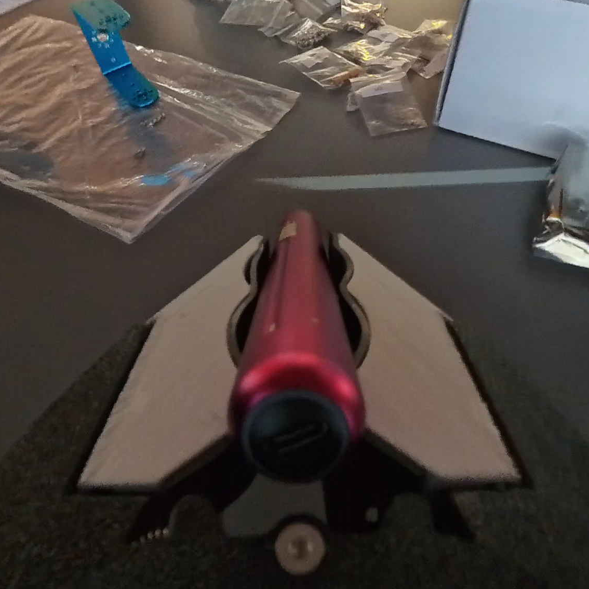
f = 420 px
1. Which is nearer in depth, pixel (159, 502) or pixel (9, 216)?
pixel (159, 502)
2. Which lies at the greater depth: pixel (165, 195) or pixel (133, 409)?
pixel (165, 195)
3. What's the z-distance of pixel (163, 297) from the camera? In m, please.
0.225 m
